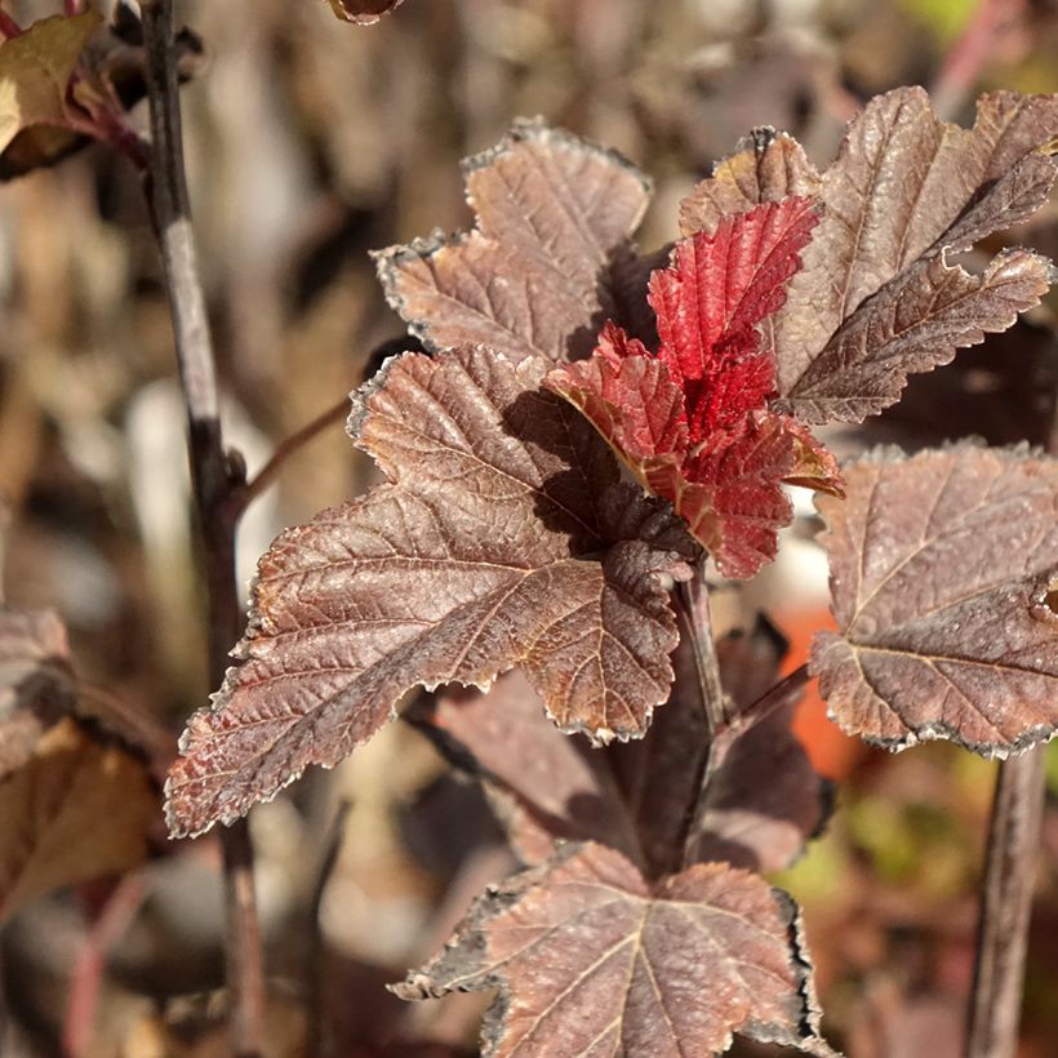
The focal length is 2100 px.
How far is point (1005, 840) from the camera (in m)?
0.274
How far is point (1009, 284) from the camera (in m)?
0.207
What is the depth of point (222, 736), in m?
0.202
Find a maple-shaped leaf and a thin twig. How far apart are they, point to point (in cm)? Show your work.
Maple-shaped leaf: pixel (444, 585), depth: about 21.0 cm
Thin twig: pixel (708, 698), depth: about 22.6 cm
Offset in the image plane: about 3.1 cm
Depth offset = 22.6 - 21.0 = 1.6 cm
Total distance = sqrt(offset in the image plane^2 + depth offset^2) = sqrt(3.1^2 + 1.6^2) = 3.5 cm
